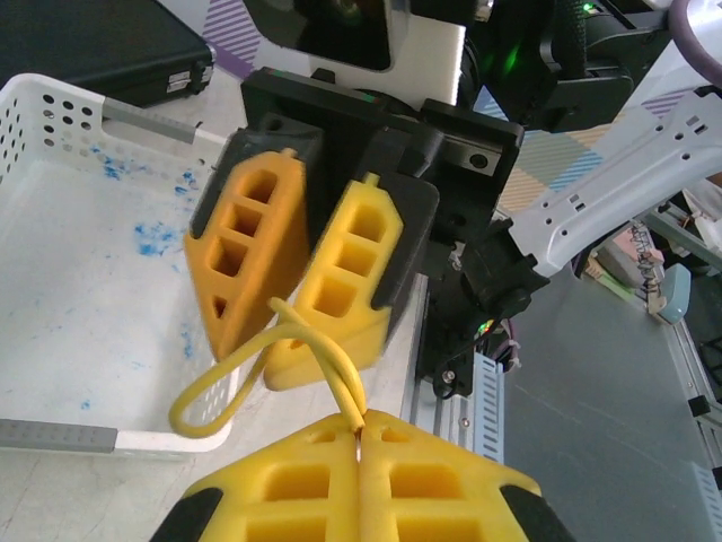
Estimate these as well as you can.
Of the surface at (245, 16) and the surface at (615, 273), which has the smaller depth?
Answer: the surface at (245, 16)
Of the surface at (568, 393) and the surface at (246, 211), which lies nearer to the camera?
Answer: the surface at (246, 211)
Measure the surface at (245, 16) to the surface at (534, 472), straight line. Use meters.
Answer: 0.729 m
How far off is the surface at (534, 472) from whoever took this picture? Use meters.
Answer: 0.481 m
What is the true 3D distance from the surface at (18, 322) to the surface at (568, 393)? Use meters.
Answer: 0.605 m
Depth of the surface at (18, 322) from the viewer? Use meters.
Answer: 0.333 m
